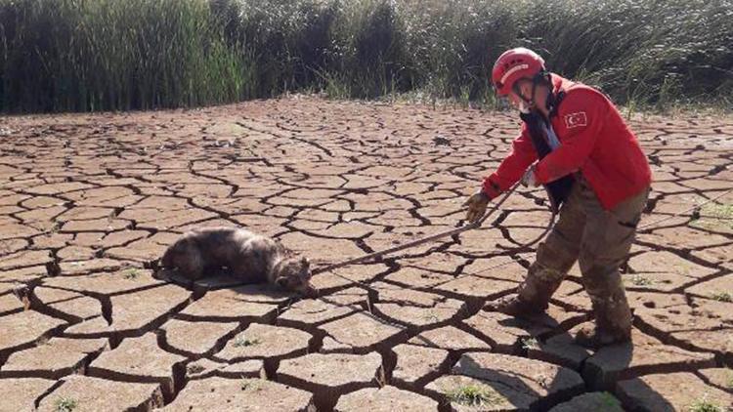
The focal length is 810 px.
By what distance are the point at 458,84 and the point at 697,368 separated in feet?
29.6

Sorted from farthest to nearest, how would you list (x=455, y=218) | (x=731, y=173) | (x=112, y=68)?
(x=112, y=68) → (x=731, y=173) → (x=455, y=218)

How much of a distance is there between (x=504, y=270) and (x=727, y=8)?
29.2 feet

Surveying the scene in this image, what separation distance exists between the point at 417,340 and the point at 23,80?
10.1 meters

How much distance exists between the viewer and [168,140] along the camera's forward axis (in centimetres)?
888

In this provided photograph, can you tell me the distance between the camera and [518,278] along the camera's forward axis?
420cm

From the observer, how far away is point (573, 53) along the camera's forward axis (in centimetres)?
1161

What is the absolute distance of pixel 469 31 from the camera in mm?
12180

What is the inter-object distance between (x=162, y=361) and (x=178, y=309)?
0.59 m

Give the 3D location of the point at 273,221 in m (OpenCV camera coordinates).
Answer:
(-0.62, 0.10, 5.39)

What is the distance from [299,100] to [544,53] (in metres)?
3.67

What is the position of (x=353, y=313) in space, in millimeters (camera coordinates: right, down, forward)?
(-61, 499, 3742)

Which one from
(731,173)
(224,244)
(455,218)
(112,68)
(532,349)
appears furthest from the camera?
(112,68)

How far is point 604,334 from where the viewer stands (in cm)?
334

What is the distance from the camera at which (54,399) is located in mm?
2979

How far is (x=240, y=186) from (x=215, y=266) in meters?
2.20

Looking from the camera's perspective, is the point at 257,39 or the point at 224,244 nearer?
the point at 224,244

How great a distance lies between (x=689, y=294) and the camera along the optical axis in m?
3.90

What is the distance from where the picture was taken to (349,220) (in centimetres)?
539

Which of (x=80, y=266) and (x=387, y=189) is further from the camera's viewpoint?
(x=387, y=189)

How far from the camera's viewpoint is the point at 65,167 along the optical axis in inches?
291

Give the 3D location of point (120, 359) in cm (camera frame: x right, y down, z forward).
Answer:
(-100, 63, 330)

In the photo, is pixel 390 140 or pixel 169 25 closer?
pixel 390 140
